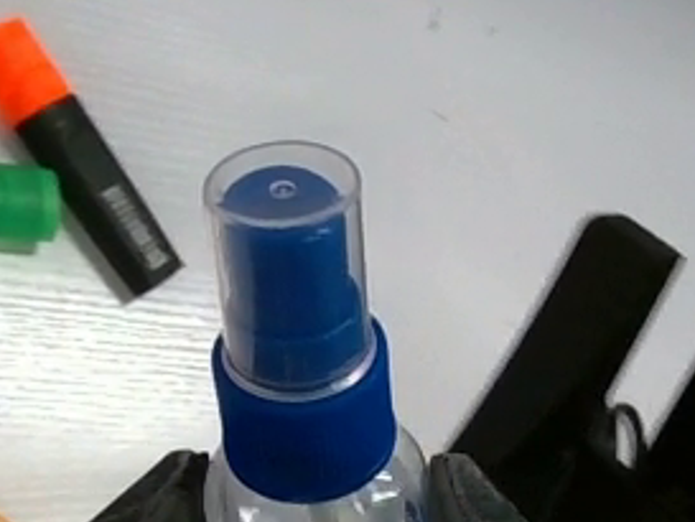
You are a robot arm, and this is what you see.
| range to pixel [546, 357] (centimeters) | 20.7 |
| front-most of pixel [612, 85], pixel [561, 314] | pixel [561, 314] |
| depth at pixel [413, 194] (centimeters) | 47.4 |
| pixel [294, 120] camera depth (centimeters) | 44.3 |
